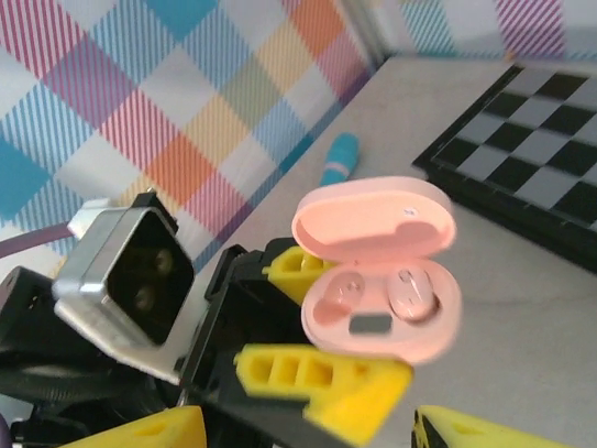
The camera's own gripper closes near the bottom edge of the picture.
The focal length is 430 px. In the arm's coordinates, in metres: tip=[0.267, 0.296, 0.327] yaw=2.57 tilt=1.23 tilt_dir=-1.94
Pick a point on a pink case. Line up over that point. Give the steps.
Pink case: at (377, 226)
Where the gripper would land: below the image
Offset right in the image ~ 0.013 m
Offset up in the image ~ 0.087 m
Image right, in the arm's axes = (cos(yaw), sin(yaw)) = (cos(2.57), sin(2.57)) = (-0.841, 0.541)
Image up, in the arm's axes = (-sin(yaw), cos(yaw)) = (-0.541, -0.841)
Move = offset right * image right + offset up * image up = 0.013 * (-0.841, 0.541) + 0.087 * (-0.541, -0.841) = (-0.058, -0.066) m
Goal = tip + move = (0.267, 0.296) + (-0.058, -0.066) = (0.209, 0.230) m
Distance to move = sqrt((-0.058)**2 + (-0.066)**2) = 0.088 m
Already lined up (within 0.02 m)? 0.088 >= 0.02, so no
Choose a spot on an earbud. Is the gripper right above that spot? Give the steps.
Earbud: at (411, 296)
Where the gripper would land: below the image
Offset right in the image ~ 0.019 m
Offset up in the image ~ 0.056 m
Image right, in the arm's axes = (cos(yaw), sin(yaw)) = (cos(2.57), sin(2.57)) = (-0.841, 0.541)
Image up, in the arm's axes = (-sin(yaw), cos(yaw)) = (-0.541, -0.841)
Move = offset right * image right + offset up * image up = 0.019 * (-0.841, 0.541) + 0.056 * (-0.541, -0.841) = (-0.046, -0.037) m
Goal = tip + move = (0.267, 0.296) + (-0.046, -0.037) = (0.221, 0.259) m
Distance to move = sqrt((-0.046)**2 + (-0.037)**2) = 0.059 m
Lined up (within 0.02 m)? 0.059 >= 0.02, so no
